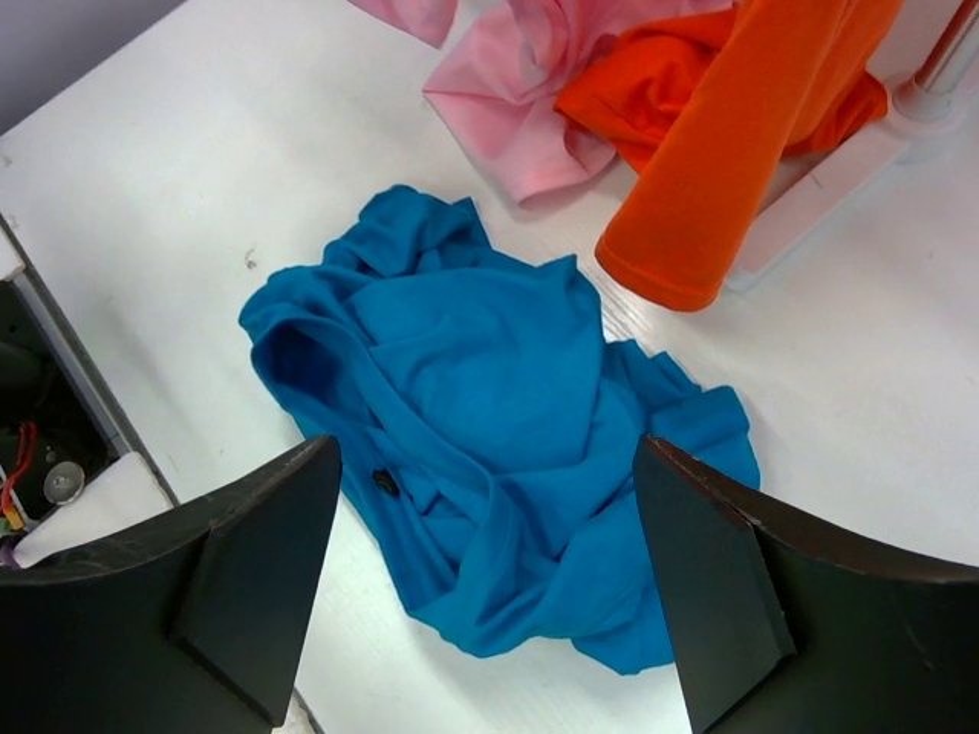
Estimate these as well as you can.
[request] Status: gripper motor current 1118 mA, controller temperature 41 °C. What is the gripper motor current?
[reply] The gripper motor current is 1118 mA.
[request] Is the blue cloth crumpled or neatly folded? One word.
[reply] Crumpled
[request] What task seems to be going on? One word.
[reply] Folding
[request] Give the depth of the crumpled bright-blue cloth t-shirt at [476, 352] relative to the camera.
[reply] ~35.5 cm
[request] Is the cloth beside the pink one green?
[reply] No, it's orange.
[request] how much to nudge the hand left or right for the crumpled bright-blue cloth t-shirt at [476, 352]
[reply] left 0.6 cm
